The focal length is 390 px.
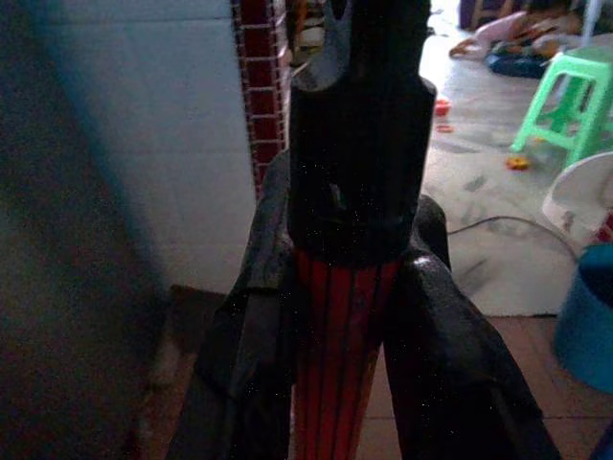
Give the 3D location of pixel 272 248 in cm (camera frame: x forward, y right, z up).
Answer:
(7.3, -0.7, -0.4)

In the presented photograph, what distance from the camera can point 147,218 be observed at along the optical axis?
0.880 metres

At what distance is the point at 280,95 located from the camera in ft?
2.265

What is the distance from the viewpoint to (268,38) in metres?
0.634

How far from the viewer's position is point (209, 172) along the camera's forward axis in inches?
31.41

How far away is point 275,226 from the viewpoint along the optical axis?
3.04 inches

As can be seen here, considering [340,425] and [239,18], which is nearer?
[340,425]

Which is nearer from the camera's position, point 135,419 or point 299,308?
point 299,308

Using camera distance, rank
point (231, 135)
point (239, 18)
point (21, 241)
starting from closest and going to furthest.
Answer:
1. point (21, 241)
2. point (239, 18)
3. point (231, 135)

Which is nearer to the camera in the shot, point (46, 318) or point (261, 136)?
point (46, 318)

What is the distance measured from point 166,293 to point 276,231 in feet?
3.359

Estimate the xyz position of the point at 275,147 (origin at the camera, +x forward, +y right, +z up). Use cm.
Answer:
(74.6, -6.6, 15.5)

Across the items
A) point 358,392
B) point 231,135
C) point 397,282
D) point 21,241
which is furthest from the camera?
point 231,135

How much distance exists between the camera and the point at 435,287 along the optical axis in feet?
0.224

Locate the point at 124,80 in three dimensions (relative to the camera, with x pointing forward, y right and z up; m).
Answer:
(0.693, -0.332, 0.262)

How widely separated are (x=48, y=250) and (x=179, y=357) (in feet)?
1.585

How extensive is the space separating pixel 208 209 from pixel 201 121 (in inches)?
8.06

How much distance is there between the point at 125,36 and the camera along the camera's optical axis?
2.124ft

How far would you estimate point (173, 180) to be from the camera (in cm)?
81.7

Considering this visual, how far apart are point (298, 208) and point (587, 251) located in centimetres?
105.1

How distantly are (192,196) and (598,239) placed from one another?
3.663 ft

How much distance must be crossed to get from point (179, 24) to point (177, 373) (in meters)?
0.748

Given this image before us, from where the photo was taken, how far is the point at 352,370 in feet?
0.285
